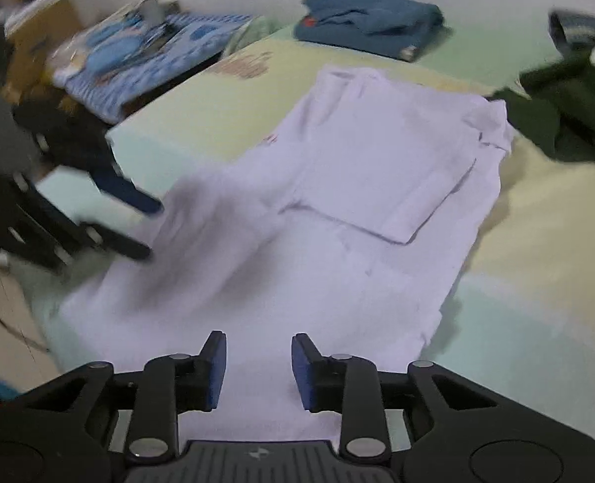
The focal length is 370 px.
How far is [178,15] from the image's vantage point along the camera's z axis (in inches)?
38.65

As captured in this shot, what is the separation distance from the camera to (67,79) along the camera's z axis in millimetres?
778

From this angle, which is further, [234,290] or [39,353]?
[39,353]

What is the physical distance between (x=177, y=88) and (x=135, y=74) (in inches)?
8.93

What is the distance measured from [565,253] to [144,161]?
46.0 centimetres

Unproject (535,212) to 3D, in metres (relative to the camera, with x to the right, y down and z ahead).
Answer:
(0.219, -0.027, 0.287)

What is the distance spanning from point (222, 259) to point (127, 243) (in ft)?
0.256

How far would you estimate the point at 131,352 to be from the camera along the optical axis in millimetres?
247

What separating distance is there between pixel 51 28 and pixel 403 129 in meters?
1.356

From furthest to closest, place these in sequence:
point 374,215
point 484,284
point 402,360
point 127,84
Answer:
point 127,84 > point 374,215 > point 484,284 > point 402,360

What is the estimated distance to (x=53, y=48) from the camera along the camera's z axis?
3.344 feet

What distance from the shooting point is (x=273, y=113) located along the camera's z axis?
44.1 cm

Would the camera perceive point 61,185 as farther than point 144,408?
Yes

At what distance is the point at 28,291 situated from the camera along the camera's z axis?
0.306 m

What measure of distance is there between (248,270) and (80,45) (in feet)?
3.773

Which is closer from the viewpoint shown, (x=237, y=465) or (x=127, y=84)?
(x=237, y=465)

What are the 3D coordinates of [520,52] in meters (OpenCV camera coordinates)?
(0.397, -0.324, 0.493)

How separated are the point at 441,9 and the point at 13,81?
1.371m

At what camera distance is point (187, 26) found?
0.814 m

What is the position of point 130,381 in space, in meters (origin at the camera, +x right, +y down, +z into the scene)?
(-0.041, 0.035, 0.080)

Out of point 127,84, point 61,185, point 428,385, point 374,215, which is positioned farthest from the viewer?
point 127,84

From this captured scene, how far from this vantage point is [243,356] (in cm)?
23.1

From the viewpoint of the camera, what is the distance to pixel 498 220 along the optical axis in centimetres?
28.8
